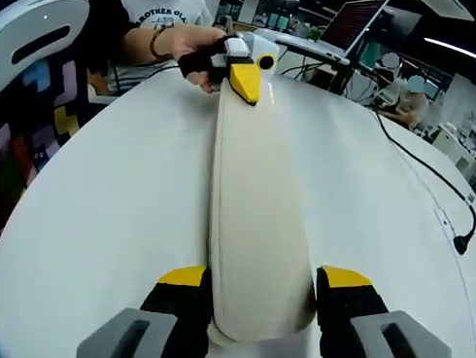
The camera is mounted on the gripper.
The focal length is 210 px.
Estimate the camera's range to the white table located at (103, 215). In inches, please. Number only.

4.9

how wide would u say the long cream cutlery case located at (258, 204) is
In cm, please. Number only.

5.5

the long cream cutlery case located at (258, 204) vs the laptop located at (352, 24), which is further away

laptop

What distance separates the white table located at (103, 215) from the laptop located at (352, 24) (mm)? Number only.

731

